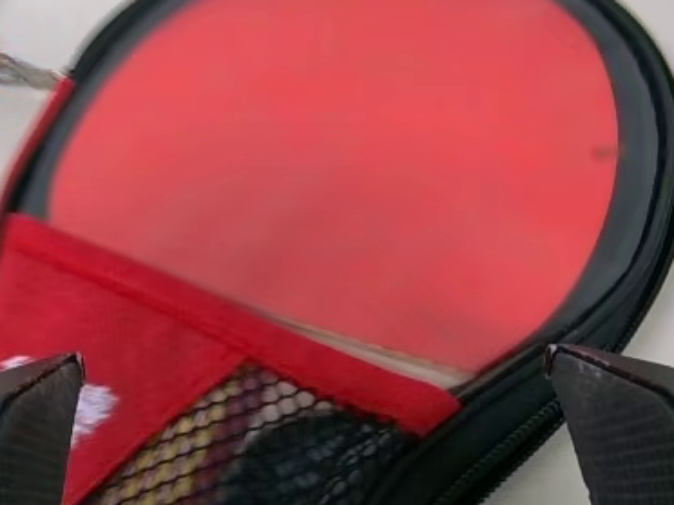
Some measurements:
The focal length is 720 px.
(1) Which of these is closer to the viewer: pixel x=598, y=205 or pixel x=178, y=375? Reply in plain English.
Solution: Checking pixel x=598, y=205 against pixel x=178, y=375, the one with less depth is pixel x=178, y=375.
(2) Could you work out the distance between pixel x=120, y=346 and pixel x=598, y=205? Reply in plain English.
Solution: The real-world distance between pixel x=120, y=346 and pixel x=598, y=205 is approximately 12.4cm.
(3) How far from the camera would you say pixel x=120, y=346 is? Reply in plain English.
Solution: The camera depth at pixel x=120, y=346 is 16.8cm.
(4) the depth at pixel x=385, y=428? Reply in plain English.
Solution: The distance between the lens and pixel x=385, y=428 is 15.4cm.
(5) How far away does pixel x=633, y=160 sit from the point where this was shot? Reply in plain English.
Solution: The picture puts pixel x=633, y=160 at a depth of 19.5cm.
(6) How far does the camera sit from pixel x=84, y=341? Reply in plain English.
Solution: Relative to the camera, pixel x=84, y=341 sits at a depth of 17.0cm.
